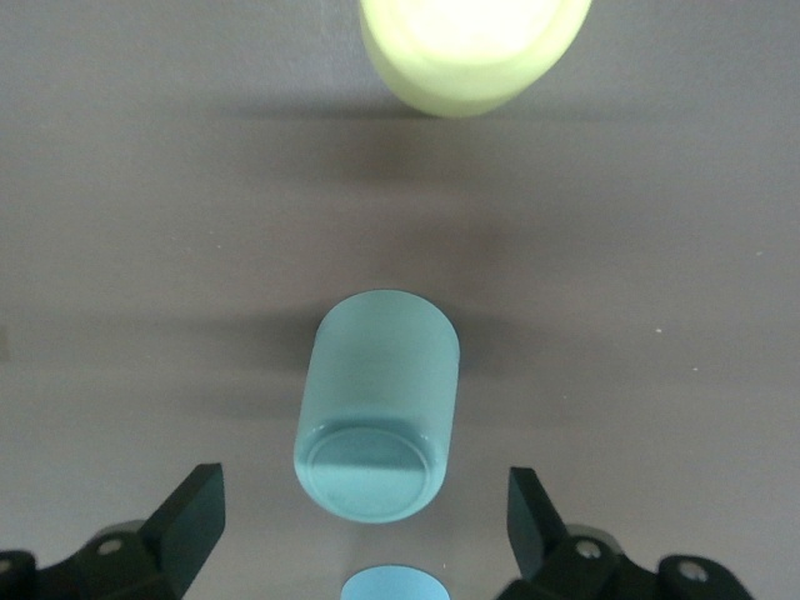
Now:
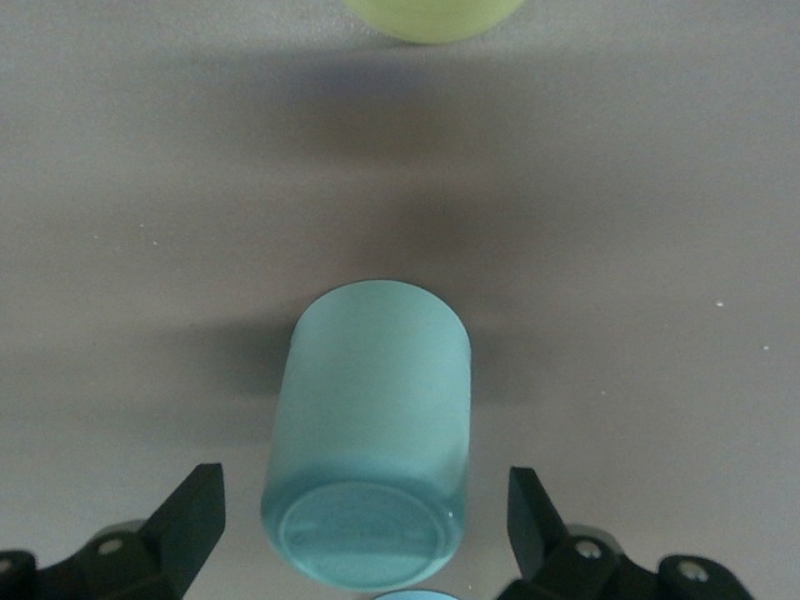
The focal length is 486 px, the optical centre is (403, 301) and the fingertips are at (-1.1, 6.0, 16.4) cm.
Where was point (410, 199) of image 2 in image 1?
[422, 228]
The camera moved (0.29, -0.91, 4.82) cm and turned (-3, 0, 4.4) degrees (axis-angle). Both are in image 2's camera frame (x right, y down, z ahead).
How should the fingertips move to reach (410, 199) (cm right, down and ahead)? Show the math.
Match in image 1: (422, 228)
Lens distortion: small
Without the rotation = (422, 228) rotated by (3, 0, -4.4) degrees = (415, 201)
Disparity in x = 415 - 410 = 5 px, too small to triangulate
Estimated depth: about 17.0 cm
Right of the camera = (x - centre x) * depth / focal length = (410 - 403) * 17.0 / 486 = 0.2 cm
Down from the camera = (y - centre y) * depth / focal length = (199 - 301) * 17.0 / 486 = -3.6 cm
From the fingertips = (right, down, depth) - fingertips = (0.2, -3.6, 17.0) - (-1.1, 6.0, 16.4) = (1.3, -9.6, 0.6) cm
If I closed now, would that point be between the fingertips? no
